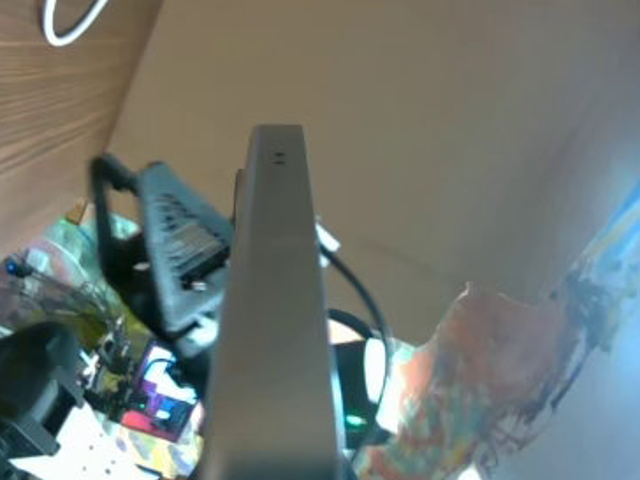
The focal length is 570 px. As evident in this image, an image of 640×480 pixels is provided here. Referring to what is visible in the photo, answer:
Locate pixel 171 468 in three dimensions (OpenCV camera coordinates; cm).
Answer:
(-69.5, 106.9, 257.2)

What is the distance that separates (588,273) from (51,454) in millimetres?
2641

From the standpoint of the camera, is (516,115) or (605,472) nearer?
(516,115)

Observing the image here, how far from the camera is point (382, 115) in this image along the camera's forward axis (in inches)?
35.19

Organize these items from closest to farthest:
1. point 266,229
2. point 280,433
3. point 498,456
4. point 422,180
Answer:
point 280,433 → point 266,229 → point 422,180 → point 498,456

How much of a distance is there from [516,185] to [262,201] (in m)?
0.902

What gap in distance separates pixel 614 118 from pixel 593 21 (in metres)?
0.147

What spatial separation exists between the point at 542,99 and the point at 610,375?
6.712ft

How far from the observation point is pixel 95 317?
2346 mm

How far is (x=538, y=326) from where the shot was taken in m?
2.763

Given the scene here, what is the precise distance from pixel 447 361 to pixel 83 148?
2.393 meters

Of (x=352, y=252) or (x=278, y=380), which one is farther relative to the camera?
(x=352, y=252)

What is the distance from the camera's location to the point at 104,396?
1.947 metres

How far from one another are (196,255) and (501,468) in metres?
3.001

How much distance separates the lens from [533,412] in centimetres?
281.3

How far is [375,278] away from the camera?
1.003 m

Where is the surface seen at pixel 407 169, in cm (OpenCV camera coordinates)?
(13.6, -11.1, 92.8)

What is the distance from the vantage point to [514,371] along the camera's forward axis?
9.372 ft

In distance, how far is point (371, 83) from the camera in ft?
2.876

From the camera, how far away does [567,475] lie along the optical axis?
2.585m

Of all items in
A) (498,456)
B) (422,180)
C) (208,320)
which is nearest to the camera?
(208,320)

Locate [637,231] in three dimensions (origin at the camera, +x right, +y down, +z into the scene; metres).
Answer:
(1.369, -0.035, 2.581)

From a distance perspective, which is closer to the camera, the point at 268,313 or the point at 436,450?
the point at 268,313
